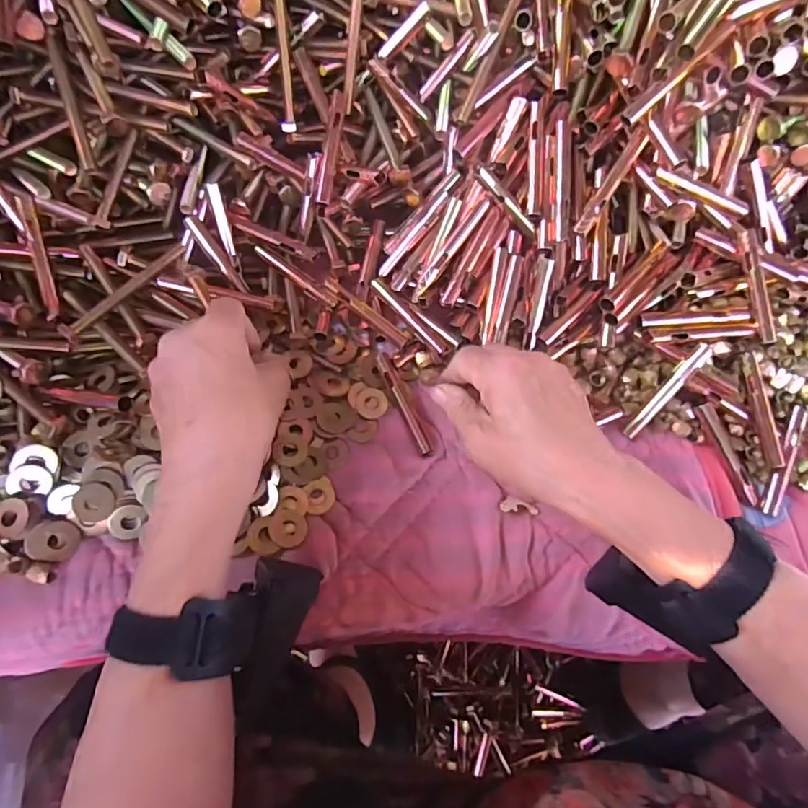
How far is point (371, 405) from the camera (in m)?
0.388
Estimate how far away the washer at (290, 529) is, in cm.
34.5
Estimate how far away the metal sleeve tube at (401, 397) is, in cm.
38.6
